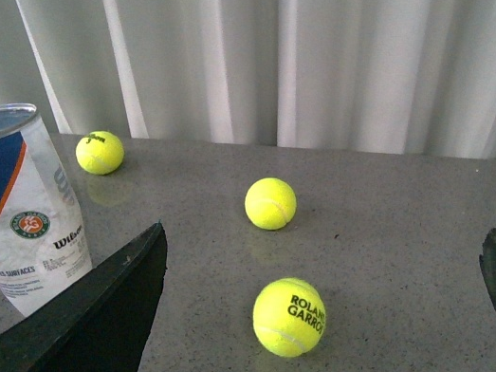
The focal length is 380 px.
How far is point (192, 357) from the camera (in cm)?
35.2
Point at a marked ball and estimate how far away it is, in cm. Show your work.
Position in the image: (100, 151)
Edges: (100, 131), (100, 174)
Apparent span = 174 - 131 = 43 px
Real span ~ 6.7 cm
Distance = focal length * real span / apparent span = 380 * 6.7 / 43 = 59.2 cm
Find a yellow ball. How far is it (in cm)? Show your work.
Position in the image: (289, 313)
Edges: (253, 317), (325, 317)
Apparent span = 325 - 253 = 72 px
Real span ~ 6.6 cm
Distance = focal length * real span / apparent span = 380 * 6.6 / 72 = 34.8 cm
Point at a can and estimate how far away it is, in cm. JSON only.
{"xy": [36, 255], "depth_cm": 30.5}
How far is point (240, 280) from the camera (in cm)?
43.3
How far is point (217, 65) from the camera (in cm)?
63.2
